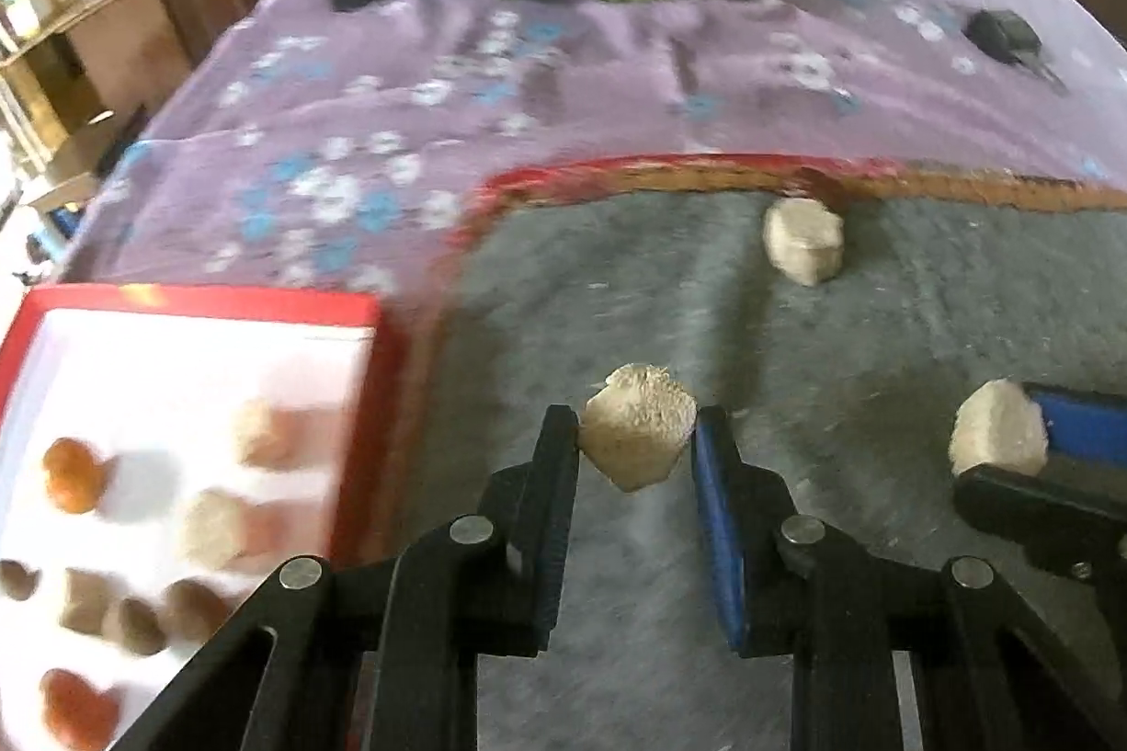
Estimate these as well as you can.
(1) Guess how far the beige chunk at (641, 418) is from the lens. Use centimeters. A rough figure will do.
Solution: I'd say 11 cm.
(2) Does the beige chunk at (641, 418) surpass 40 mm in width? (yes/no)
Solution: no
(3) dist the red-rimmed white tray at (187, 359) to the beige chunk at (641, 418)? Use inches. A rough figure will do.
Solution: My estimate is 8 in.
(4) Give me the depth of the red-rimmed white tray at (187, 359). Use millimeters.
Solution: Its depth is about 187 mm.
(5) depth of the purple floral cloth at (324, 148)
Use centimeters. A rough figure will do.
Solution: The camera is 27 cm from the purple floral cloth at (324, 148).
